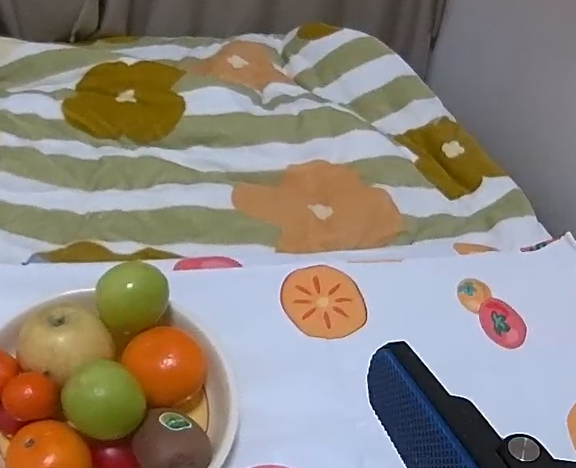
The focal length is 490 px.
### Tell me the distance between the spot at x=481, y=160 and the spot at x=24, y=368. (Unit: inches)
About 36.6 inches apart.

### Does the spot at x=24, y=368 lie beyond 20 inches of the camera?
no

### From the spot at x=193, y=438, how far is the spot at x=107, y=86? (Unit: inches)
Roughly 34.4 inches in a straight line.

